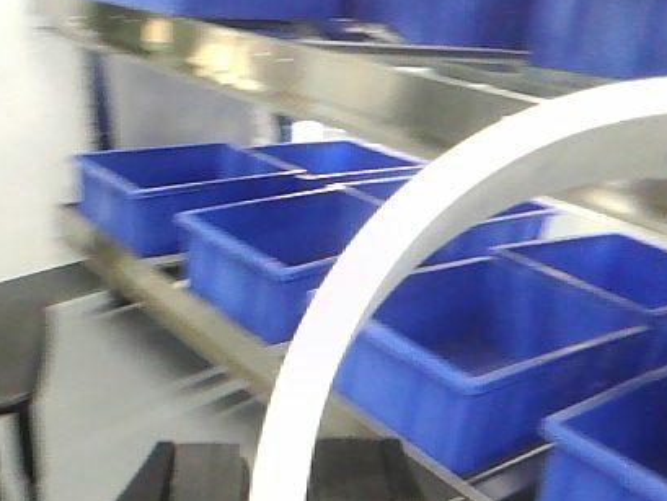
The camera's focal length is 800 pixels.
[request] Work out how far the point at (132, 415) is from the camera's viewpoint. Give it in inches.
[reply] 75.6 in
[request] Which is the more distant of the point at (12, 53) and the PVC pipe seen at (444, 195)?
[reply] the point at (12, 53)
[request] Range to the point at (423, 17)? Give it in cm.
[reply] 171.4 cm
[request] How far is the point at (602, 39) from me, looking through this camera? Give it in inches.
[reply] 44.5 in
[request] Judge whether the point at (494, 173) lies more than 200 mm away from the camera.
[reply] no
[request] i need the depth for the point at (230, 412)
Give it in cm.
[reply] 194.8 cm
